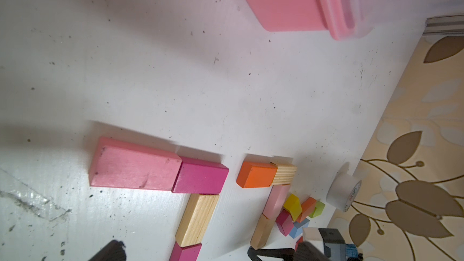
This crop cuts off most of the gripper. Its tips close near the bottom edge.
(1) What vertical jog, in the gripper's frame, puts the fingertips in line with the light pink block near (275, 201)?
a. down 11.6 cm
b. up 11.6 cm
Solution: a. down 11.6 cm
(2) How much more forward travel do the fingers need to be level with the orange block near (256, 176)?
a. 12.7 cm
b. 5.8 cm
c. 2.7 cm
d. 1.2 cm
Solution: a. 12.7 cm
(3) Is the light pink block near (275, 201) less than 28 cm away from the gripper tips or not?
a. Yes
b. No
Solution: a. Yes
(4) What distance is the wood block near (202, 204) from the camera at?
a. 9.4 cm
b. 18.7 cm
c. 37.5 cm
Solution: b. 18.7 cm
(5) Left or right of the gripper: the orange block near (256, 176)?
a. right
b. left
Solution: a. right
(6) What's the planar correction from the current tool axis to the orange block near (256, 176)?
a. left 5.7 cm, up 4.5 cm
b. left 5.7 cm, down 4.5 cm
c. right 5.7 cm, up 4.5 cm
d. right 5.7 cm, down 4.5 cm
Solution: d. right 5.7 cm, down 4.5 cm
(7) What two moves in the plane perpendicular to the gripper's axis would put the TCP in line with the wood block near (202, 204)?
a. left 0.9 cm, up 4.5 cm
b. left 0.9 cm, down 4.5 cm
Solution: b. left 0.9 cm, down 4.5 cm
